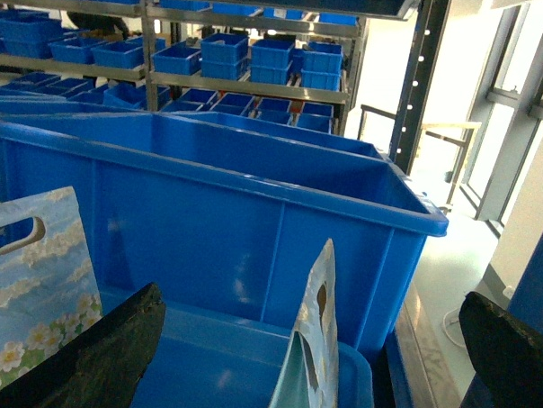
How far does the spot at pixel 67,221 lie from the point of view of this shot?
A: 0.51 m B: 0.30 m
B
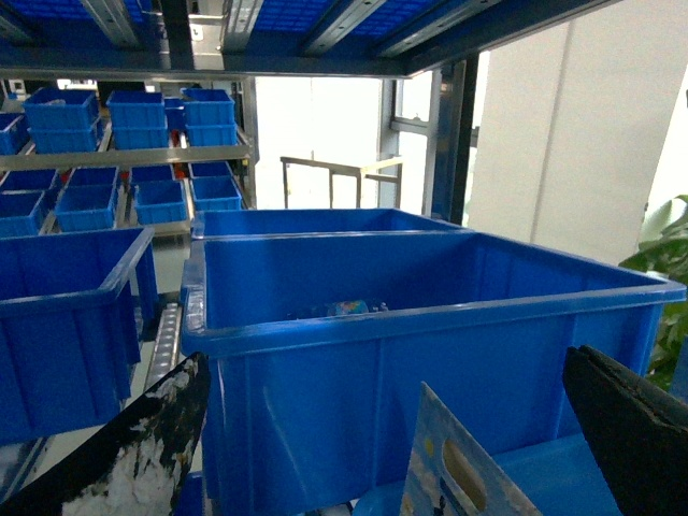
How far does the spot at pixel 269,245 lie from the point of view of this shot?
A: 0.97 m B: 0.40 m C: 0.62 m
C
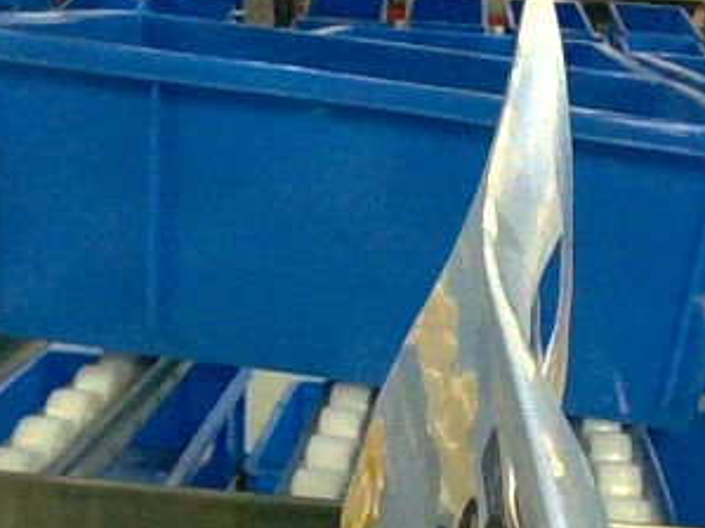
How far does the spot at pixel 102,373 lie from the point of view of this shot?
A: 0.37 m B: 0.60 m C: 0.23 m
B
